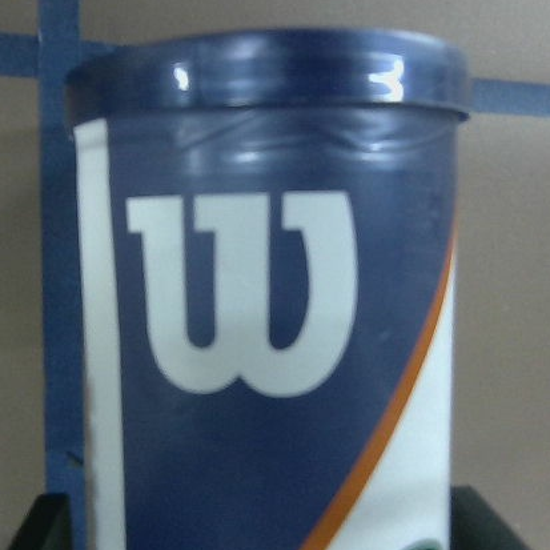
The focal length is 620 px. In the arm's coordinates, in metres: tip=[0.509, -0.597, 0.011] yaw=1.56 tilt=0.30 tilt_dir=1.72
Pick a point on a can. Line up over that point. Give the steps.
Can: at (265, 171)
Going straight down, the gripper lands at: (226, 477)
Error right in the picture ≈ -0.017 m, after correcting for the viewing angle (in raw pixels, the point is right of the landing spot)
Error up in the picture ≈ 0.080 m
Picture right, in the arm's axes = (cos(yaw), sin(yaw)) = (cos(1.56), sin(1.56)) = (0.011, 1.000)
Picture up, in the arm's axes = (-sin(yaw), cos(yaw)) = (-1.000, 0.011)
Move = error right * picture right + error up * picture up = -0.017 * (0.011, 1.000) + 0.080 * (-1.000, 0.011) = (-0.080, -0.016) m
Goal = tip + move = (0.509, -0.597) + (-0.080, -0.016) = (0.429, -0.613) m
Length of the move = sqrt((-0.080)^2 + (-0.016)^2) = 0.082 m
Lined up before moving (within 0.02 m)? 0.082 >= 0.02, so no
